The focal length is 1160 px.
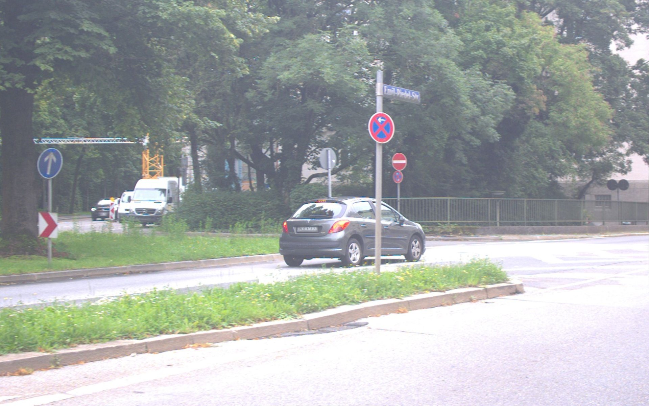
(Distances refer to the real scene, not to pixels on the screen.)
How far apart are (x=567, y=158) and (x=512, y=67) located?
1156cm

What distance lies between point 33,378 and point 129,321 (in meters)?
1.74

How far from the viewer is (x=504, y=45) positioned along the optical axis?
43.3 m

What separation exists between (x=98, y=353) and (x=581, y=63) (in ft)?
127

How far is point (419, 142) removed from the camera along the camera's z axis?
4656 cm

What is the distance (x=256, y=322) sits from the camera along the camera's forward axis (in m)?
12.0

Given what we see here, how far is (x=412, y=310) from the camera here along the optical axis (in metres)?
14.2

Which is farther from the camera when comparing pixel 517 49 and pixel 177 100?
pixel 517 49

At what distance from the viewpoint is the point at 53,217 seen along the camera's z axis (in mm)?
22638

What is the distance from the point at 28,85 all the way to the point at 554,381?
15631 millimetres

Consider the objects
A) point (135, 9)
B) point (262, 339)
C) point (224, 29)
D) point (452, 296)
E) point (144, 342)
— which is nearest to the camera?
point (144, 342)

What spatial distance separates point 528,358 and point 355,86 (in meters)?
25.5

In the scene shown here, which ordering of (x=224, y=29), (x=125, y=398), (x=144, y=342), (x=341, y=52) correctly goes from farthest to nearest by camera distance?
(x=341, y=52) > (x=224, y=29) > (x=144, y=342) > (x=125, y=398)

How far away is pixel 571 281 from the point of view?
2059cm

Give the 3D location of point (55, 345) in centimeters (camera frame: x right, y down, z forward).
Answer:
(-227, 124, 982)

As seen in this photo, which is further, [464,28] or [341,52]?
[464,28]

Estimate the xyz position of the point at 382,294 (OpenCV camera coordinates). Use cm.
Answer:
(75, 118, 1439)

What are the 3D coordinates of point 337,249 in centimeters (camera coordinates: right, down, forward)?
(31, 101, 2328)

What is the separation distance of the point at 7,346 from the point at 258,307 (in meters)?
3.49

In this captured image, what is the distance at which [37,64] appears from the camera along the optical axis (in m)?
26.0

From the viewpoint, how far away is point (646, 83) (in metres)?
61.9

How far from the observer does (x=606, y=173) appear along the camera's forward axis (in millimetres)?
60073

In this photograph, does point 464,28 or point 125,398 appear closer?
point 125,398
